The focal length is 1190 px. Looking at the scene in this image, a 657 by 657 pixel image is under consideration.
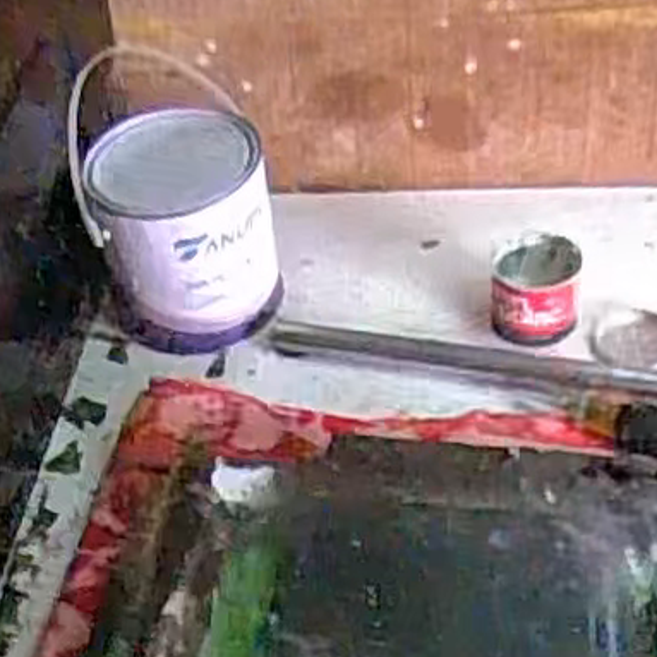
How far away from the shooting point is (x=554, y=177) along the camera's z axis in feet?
3.66

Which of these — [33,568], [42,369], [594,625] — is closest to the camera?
[594,625]

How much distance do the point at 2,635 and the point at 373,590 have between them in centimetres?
28.1

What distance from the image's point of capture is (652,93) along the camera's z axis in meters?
1.06

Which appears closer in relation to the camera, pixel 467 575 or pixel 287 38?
pixel 467 575

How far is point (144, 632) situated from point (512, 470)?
26.4 cm

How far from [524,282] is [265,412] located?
0.24m

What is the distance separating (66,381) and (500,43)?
0.45m

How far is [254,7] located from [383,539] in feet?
1.61

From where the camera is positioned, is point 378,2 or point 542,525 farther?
point 378,2

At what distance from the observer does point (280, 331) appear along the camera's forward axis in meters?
1.00

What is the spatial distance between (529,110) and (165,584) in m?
0.56

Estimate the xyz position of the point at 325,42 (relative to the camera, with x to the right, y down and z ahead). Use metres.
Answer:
(-0.004, -0.240, 1.051)

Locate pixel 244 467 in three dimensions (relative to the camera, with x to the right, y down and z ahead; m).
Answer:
(-0.057, 0.094, 0.800)

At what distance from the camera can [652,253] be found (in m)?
1.05

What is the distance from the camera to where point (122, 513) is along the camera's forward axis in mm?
855

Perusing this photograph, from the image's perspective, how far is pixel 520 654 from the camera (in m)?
0.71

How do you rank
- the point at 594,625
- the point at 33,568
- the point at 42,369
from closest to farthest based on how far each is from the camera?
1. the point at 594,625
2. the point at 33,568
3. the point at 42,369

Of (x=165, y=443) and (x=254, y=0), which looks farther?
(x=254, y=0)

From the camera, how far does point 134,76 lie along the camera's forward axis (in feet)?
3.50

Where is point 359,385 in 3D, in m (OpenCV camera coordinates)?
(0.024, 0.046, 0.959)

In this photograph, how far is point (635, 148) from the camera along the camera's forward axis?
1.09 m

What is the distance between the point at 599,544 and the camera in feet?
2.47
